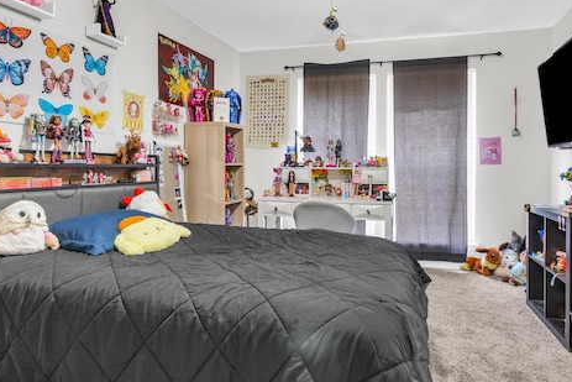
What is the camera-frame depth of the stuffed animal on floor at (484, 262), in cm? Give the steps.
Edges: (462, 265), (500, 264)
Physical size parallel to the image plane ~ 39.2 cm
Size in the image = sqrt((500 - 462)**2 + (265 - 264)**2) = 38 px
Focal length ~ 380 px
Distance = focal length * physical size / size in the image = 380 * 39.2 / 38 = 392.0 cm
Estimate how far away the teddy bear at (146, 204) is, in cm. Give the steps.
Edges: (122, 199), (172, 211)
Physical size parallel to the image plane ~ 35.4 cm
Size in the image = sqrt((172 - 122)**2 + (211 - 199)**2) = 51 px
Distance = focal length * physical size / size in the image = 380 * 35.4 / 51 = 263.8 cm
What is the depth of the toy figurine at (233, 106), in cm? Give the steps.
Edges: (230, 88), (238, 123)
Physical size parallel to the image plane ~ 39.6 cm
Size in the image = sqrt((238 - 230)**2 + (123 - 88)**2) = 36 px
Distance = focal length * physical size / size in the image = 380 * 39.6 / 36 = 418.0 cm
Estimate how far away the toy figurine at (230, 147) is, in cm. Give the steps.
Edges: (230, 132), (229, 163)
Physical size parallel to the image plane ~ 33.5 cm
Size in the image = sqrt((230 - 229)**2 + (163 - 132)**2) = 31 px
Distance = focal length * physical size / size in the image = 380 * 33.5 / 31 = 410.6 cm
